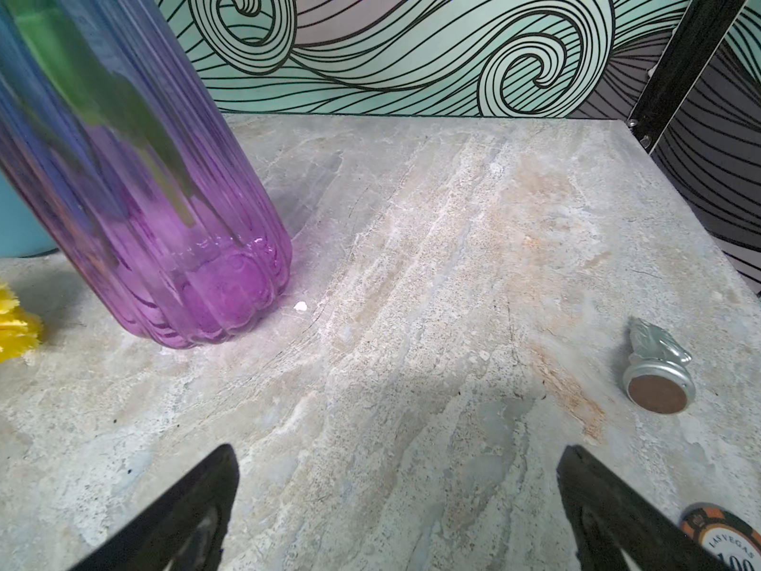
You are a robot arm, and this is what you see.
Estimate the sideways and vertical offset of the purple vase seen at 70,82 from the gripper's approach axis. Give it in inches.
left by 4.3, then up by 3.8
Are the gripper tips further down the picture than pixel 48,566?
no
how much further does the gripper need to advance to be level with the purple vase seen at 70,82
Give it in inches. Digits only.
2.4
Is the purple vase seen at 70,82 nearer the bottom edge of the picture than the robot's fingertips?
no
